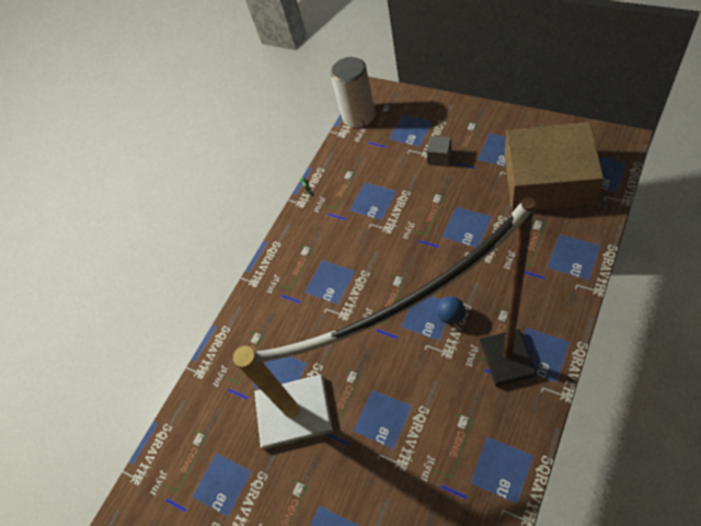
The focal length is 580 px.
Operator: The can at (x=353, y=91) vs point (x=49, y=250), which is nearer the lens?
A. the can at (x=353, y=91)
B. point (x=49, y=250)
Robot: A
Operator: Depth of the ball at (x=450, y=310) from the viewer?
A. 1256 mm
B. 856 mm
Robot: B
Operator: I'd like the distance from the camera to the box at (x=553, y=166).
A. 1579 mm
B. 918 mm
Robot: B
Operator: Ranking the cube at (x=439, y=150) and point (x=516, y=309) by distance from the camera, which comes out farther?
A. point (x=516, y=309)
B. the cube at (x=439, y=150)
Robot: B
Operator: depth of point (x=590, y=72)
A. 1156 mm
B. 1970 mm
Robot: A
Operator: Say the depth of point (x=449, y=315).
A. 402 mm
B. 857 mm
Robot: B
